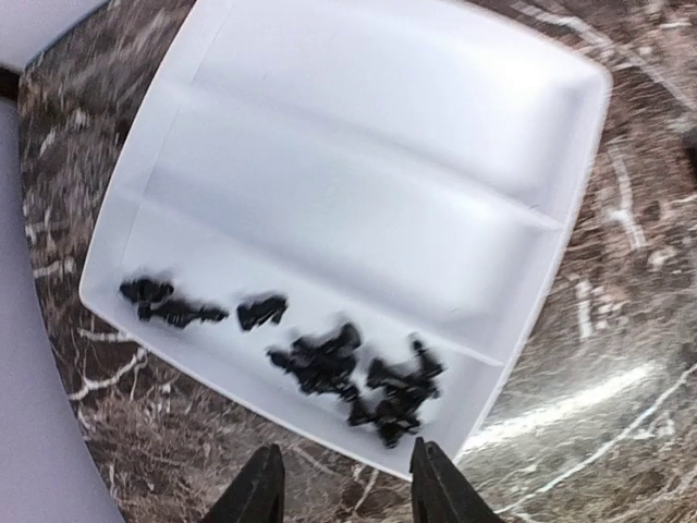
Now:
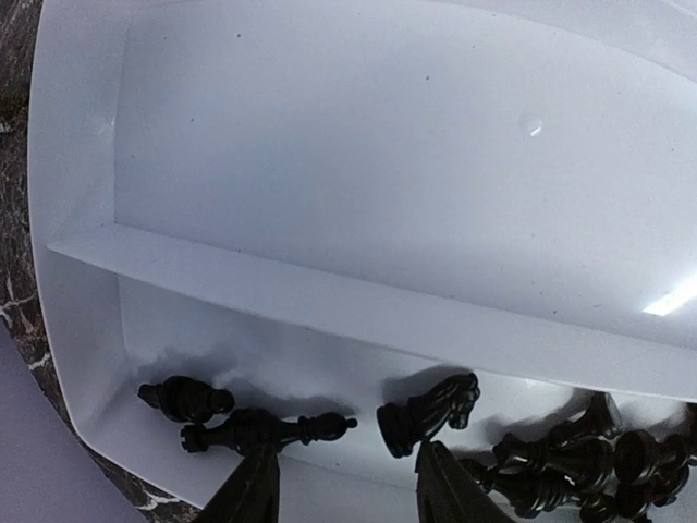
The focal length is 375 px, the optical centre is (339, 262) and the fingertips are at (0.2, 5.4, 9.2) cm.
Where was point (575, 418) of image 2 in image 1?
[339, 339]
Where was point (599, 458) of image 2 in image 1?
[347, 361]
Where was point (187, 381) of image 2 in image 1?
[150, 280]
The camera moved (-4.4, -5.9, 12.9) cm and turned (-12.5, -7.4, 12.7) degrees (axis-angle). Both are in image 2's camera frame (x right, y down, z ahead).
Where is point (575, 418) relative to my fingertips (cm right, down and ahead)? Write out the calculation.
In image 1: (339, 339)
Lens distortion: too large to triangulate
Depth: about 9.8 cm
Right of the camera: about 7.7 cm
Down from the camera: about 5.1 cm
From the fingertips = (right, down, depth) - fingertips = (7.7, 5.1, 9.8) - (0.2, 5.4, 9.2) = (7.5, -0.3, 0.6) cm
Between the fingers? no
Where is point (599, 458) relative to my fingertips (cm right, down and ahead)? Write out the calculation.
In image 1: (347, 361)
Lens distortion: too large to triangulate
Depth: about 8.9 cm
Right of the camera: about 8.4 cm
Down from the camera: about 6.3 cm
From the fingertips = (right, down, depth) - fingertips = (8.4, 6.3, 8.9) - (0.2, 5.4, 9.2) = (8.2, 0.9, -0.3) cm
Between the fingers? no
